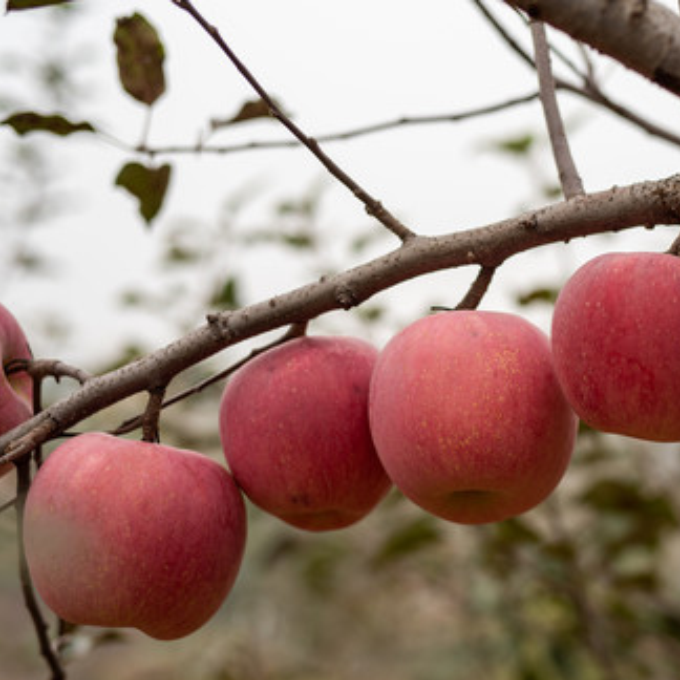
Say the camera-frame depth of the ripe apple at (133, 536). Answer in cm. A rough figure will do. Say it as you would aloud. forty-seven centimetres
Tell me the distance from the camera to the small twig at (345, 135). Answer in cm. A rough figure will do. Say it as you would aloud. fifty-five centimetres
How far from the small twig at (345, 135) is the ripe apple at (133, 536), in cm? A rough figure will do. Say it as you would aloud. nineteen centimetres
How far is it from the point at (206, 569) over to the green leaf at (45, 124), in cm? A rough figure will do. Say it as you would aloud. twenty-two centimetres
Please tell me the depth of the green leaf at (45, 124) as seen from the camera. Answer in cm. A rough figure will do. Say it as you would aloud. fifty-seven centimetres
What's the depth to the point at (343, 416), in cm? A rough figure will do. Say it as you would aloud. fifty-two centimetres
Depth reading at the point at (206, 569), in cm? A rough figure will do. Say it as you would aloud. forty-nine centimetres
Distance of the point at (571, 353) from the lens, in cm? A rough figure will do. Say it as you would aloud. forty-six centimetres
